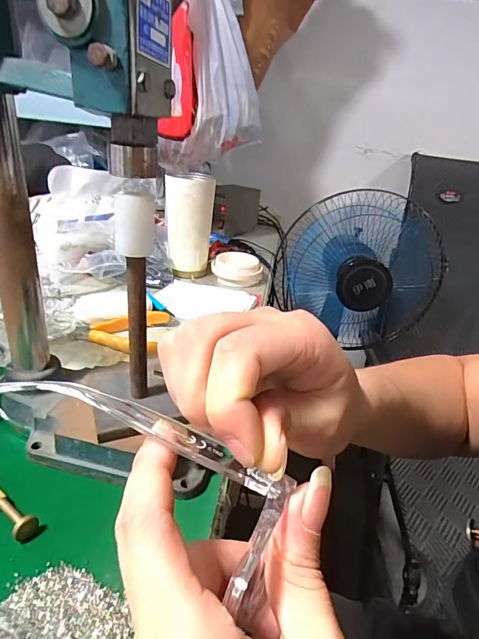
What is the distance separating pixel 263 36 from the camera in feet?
2.363

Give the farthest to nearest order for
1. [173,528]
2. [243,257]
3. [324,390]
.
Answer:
[243,257]
[324,390]
[173,528]

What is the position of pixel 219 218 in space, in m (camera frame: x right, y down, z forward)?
(-0.045, -0.231, 0.901)

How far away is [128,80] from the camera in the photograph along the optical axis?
0.696ft

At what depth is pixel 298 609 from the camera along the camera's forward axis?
0.388 ft

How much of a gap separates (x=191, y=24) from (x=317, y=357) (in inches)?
26.02

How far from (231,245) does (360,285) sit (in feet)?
0.862

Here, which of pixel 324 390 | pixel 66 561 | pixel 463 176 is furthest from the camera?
pixel 463 176

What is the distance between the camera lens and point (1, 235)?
0.292 metres

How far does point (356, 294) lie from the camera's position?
2.403 feet

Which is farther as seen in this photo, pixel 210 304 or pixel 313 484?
pixel 210 304

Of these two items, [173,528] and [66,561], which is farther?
[66,561]

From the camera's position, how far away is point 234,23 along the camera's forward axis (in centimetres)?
63.8

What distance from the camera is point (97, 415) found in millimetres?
308

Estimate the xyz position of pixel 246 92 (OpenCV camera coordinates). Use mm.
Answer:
(13, -397, 684)

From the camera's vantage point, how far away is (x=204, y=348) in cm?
14.7

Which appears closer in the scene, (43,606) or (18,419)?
(43,606)

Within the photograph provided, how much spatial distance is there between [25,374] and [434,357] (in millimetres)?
360

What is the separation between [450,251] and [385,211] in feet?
1.349

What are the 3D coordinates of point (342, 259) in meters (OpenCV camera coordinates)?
(0.199, -0.117, 0.759)

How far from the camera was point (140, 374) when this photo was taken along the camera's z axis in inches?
12.88

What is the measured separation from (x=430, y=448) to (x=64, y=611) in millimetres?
280

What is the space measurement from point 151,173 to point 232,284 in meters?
0.419
